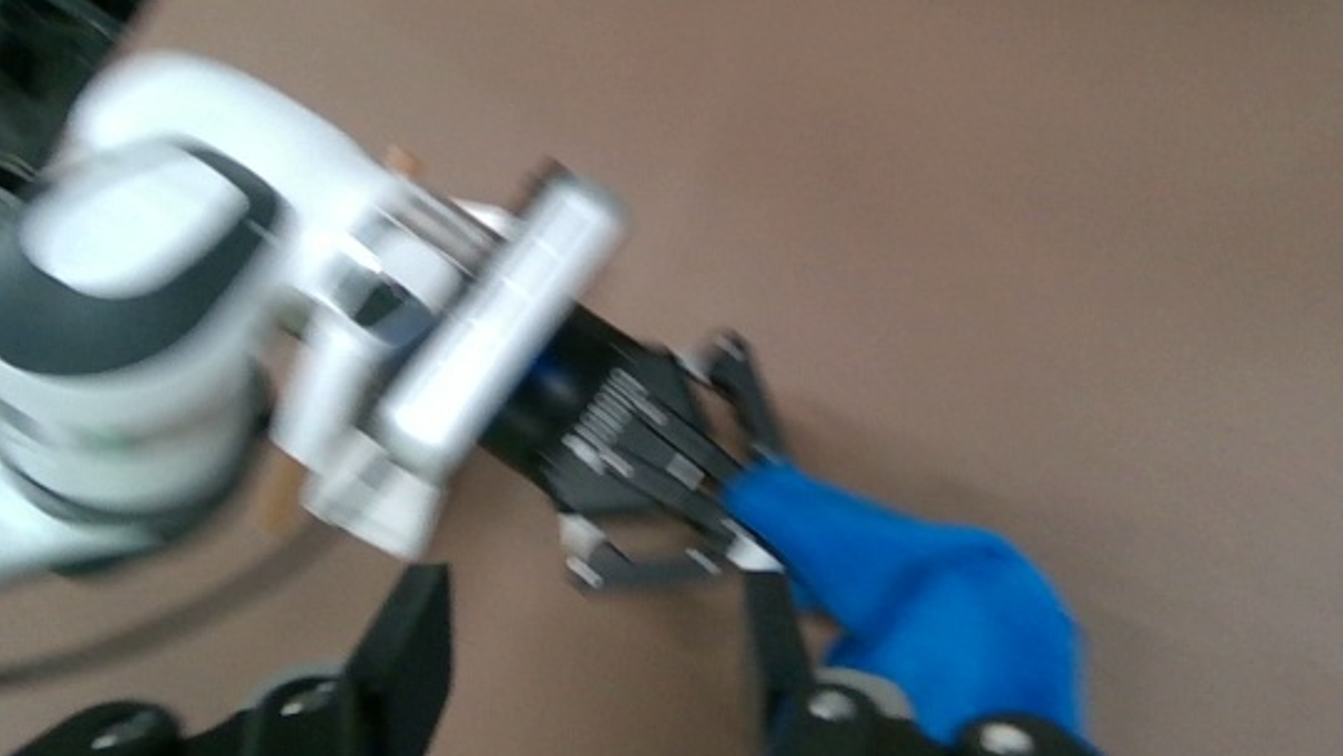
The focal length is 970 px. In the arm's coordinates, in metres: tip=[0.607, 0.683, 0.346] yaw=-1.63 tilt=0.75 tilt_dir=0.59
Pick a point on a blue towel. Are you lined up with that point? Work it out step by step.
Blue towel: at (941, 613)
Where the gripper would land, going straight down: (891, 670)
Offset right in the picture ≈ 0.016 m
Offset up in the picture ≈ 0.016 m
Picture right, in the arm's axes = (cos(yaw), sin(yaw)) = (cos(-1.63), sin(-1.63)) = (-0.059, -0.998)
Picture up, in the arm's axes = (-sin(yaw), cos(yaw)) = (0.998, -0.059)
Move = offset right × picture right + offset up × picture up = 0.016 × (-0.059, -0.998) + 0.016 × (0.998, -0.059) = (0.015, -0.017) m
Target = tip + move = (0.607, 0.683) + (0.015, -0.017) = (0.622, 0.666) m
Length of the move = √(0.015² + (-0.017)²) = 0.023 m
Lined up (within 0.02 m)? 0.023 ≥ 0.02, so no
